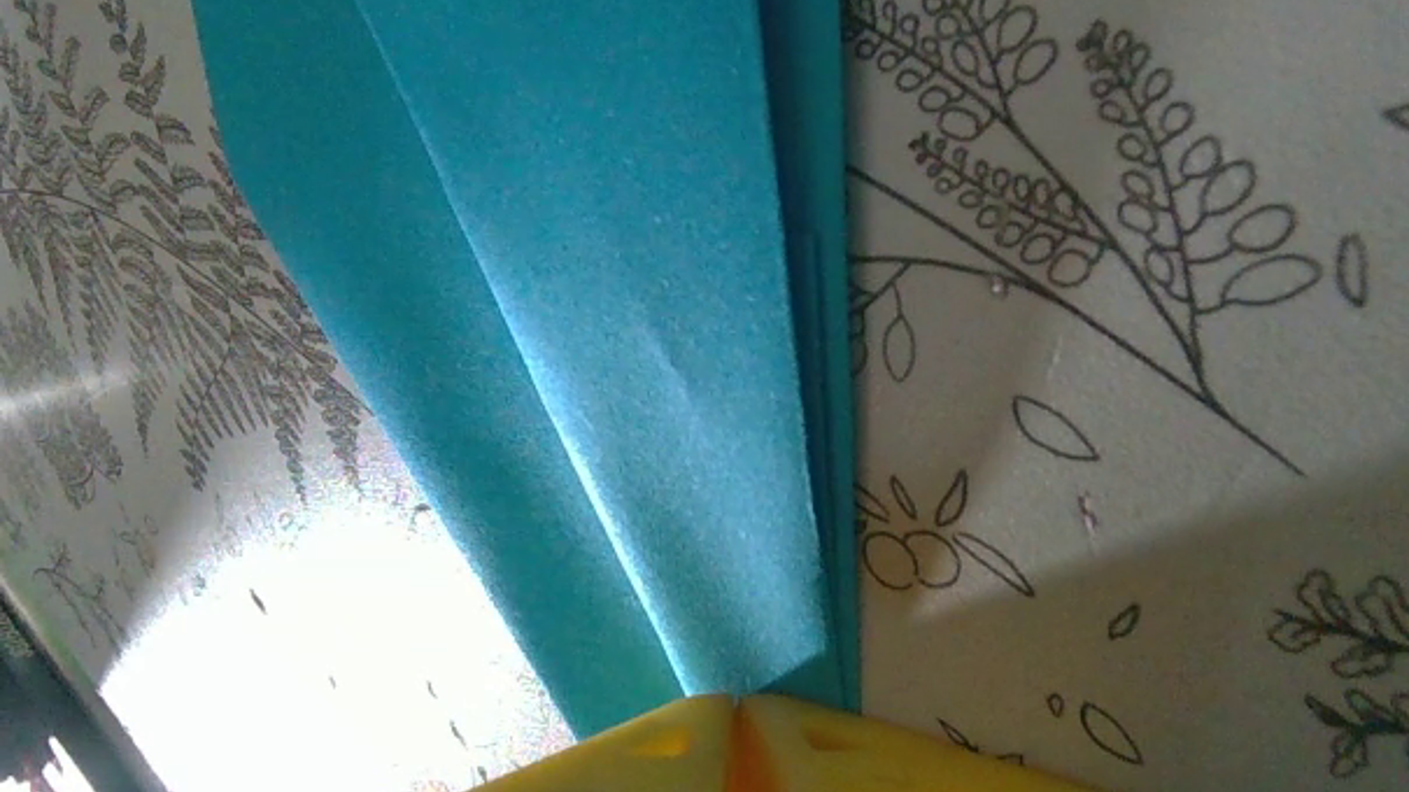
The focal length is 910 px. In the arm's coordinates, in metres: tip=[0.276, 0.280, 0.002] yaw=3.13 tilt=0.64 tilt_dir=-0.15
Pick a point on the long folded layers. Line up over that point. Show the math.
Long folded layers: at (609, 252)
Where the gripper would land: (763, 737)
Gap right in the image ≈ -0.014 m
Gap up in the image ≈ 0.050 m
Image right, in the arm's axes = (cos(yaw), sin(yaw)) = (cos(3.13), sin(3.13)) = (-1.000, 0.012)
Image up, in the arm's axes = (-sin(yaw), cos(yaw)) = (-0.012, -1.000)
Move = gap right × image right + gap up × image up = -0.014 × (-1.000, 0.012) + 0.050 × (-0.012, -1.000) = (0.013, -0.050) m
Goal = tip + move = (0.276, 0.280) + (0.013, -0.050) = (0.289, 0.230) m
Distance to move = √(0.013² + (-0.050)²) = 0.052 m
Lined up to begin with (within 0.02 m)? 0.052 ≥ 0.02, so no
